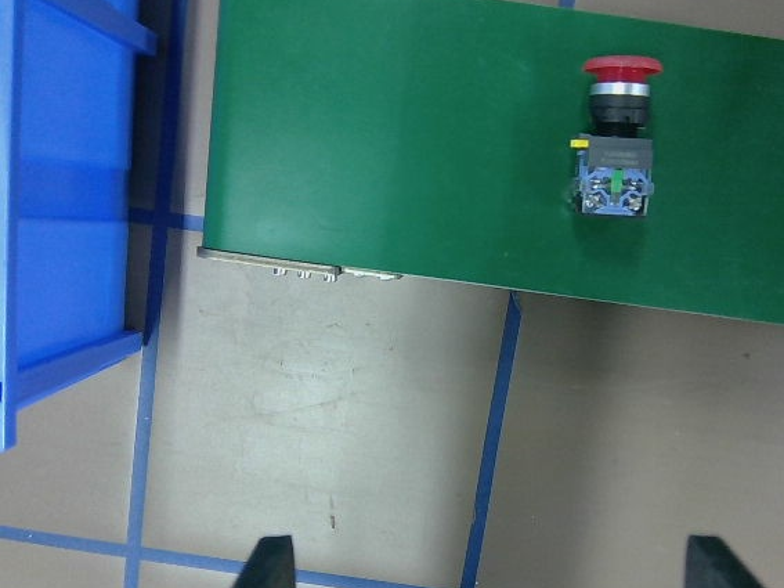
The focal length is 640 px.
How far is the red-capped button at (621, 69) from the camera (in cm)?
31.6
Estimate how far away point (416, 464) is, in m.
0.445
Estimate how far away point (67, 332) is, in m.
0.358
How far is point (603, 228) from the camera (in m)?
0.352
